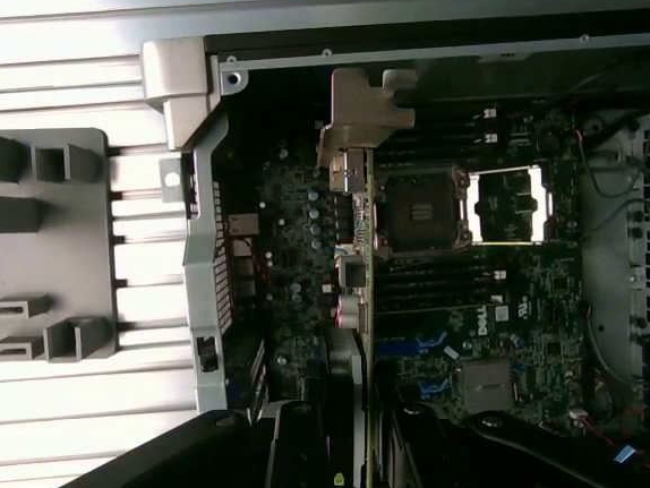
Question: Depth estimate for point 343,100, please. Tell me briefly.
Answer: Point 343,100 sits 0.131 m from the camera.

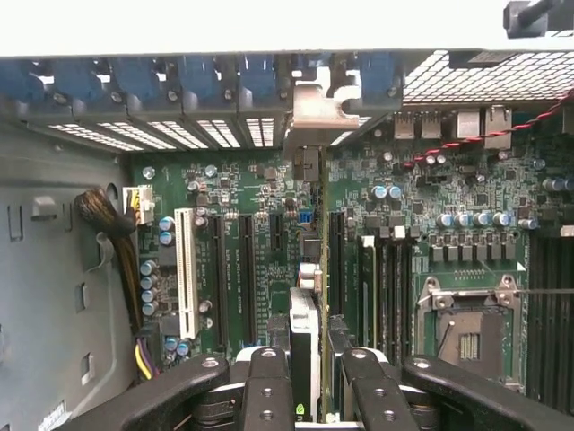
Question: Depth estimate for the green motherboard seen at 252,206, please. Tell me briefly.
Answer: The green motherboard seen at 252,206 sits 0.241 m from the camera.

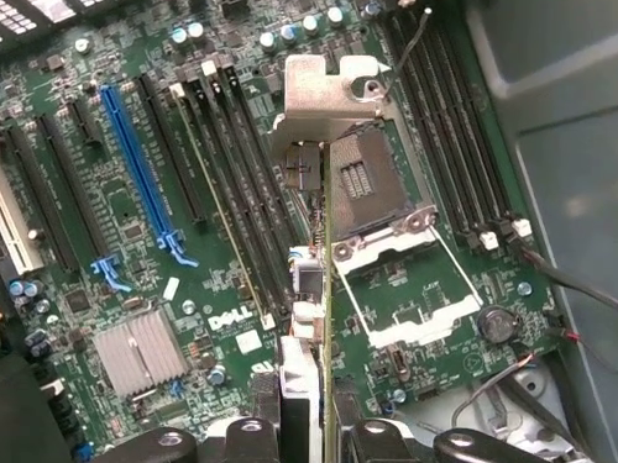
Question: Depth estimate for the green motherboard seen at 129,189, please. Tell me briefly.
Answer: The green motherboard seen at 129,189 sits 0.282 m from the camera.

